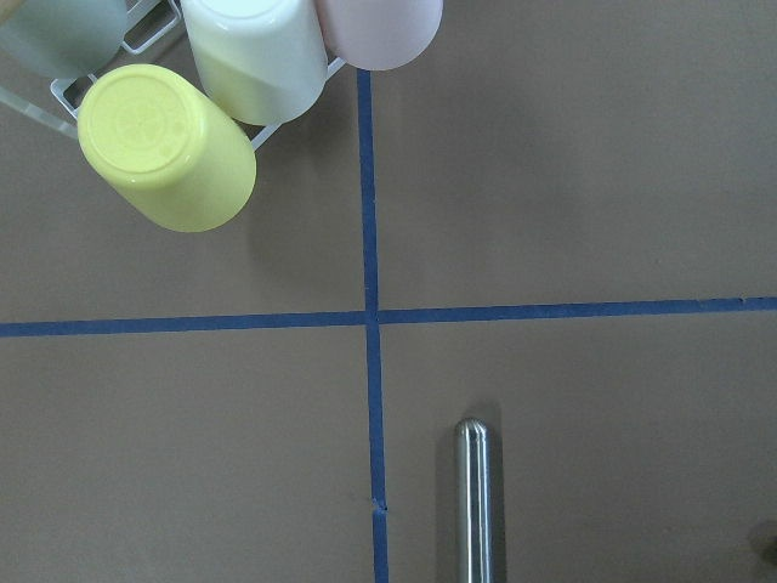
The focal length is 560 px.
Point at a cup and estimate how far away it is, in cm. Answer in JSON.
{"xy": [171, 152], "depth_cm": 24.9}
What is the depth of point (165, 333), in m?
0.40
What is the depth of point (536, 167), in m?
0.40
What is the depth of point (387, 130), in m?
0.41
